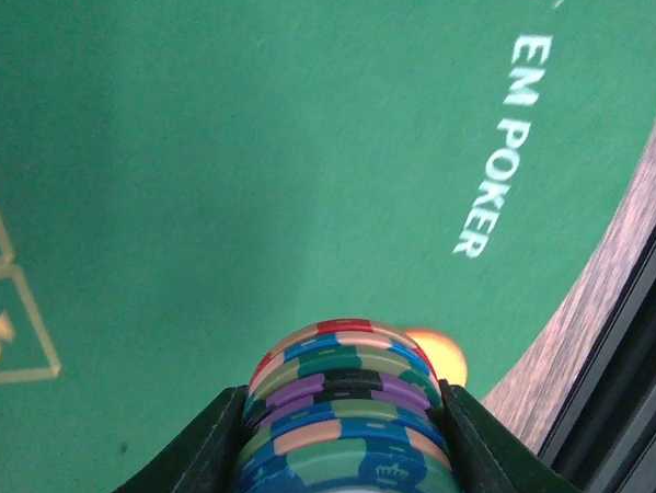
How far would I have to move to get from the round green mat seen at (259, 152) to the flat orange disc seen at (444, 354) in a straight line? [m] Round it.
I get 0.10 meters.
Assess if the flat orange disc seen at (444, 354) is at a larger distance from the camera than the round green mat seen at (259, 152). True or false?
true
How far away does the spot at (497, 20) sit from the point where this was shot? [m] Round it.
About 0.12 meters from the camera.
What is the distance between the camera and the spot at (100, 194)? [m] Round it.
It's 0.13 meters away.
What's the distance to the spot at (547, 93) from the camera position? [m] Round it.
About 0.13 meters.
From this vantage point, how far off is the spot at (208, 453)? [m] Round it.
Somewhere near 0.07 meters.
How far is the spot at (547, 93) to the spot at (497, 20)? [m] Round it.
It comes to 0.03 meters.
